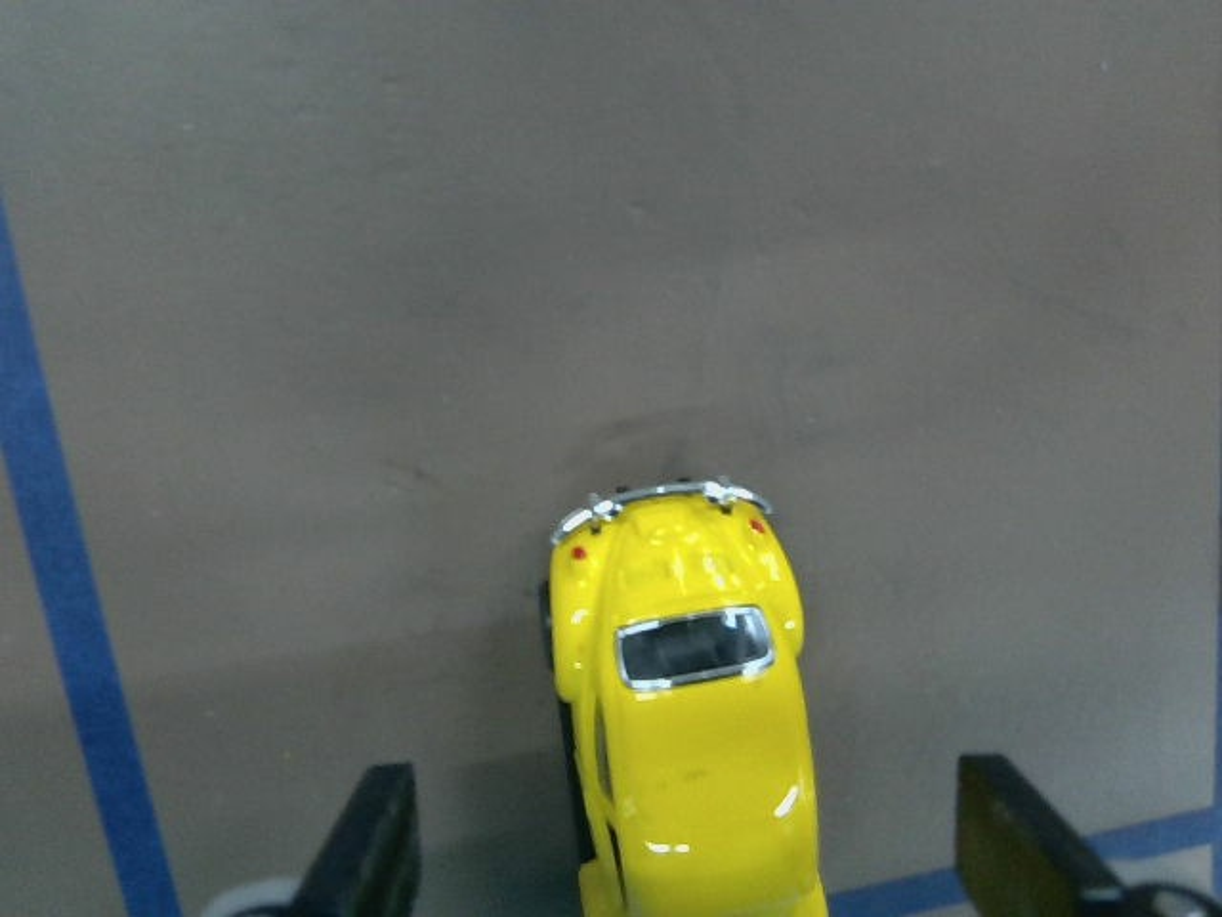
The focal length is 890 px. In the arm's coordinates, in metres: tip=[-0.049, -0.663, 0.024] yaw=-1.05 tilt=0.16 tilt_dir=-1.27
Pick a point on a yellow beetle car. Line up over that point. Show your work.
Yellow beetle car: at (673, 606)
Where the gripper would land: (680, 778)
Gap right in the picture ≈ -0.004 m
Gap up in the picture ≈ 0.036 m
Picture right, in the arm's axes = (cos(yaw), sin(yaw)) = (cos(-1.05), sin(-1.05)) = (0.498, -0.867)
Picture up, in the arm's axes = (-sin(yaw), cos(yaw)) = (0.867, 0.498)
Move = gap right × picture right + gap up × picture up = -0.004 × (0.498, -0.867) + 0.036 × (0.867, 0.498) = (0.029, 0.021) m
Goal = tip + move = (-0.049, -0.663) + (0.029, 0.021) = (-0.020, -0.642) m
Length of the move = √(0.029² + 0.021²) = 0.036 m
Lined up to begin with (within 0.02 m)? 0.036 ≥ 0.02, so no
